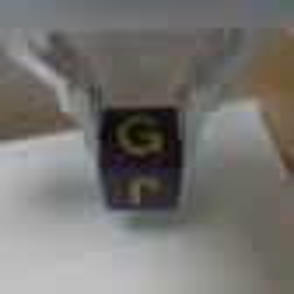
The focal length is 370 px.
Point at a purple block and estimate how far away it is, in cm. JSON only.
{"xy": [145, 162], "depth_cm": 17.8}
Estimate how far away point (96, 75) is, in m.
0.38
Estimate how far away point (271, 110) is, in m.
0.22
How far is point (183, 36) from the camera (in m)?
0.37
